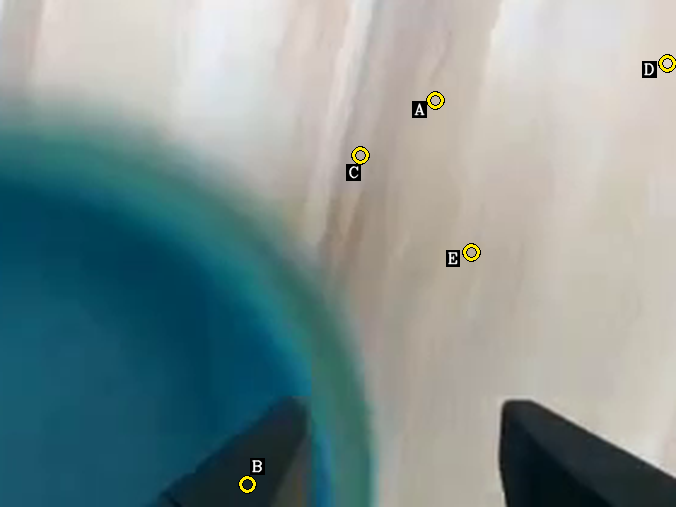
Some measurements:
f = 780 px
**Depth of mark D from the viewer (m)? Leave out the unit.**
0.273

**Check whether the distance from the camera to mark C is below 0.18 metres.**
No

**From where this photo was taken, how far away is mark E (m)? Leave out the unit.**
0.270

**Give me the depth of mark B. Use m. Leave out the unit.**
0.075

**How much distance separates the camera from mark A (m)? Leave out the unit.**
0.269

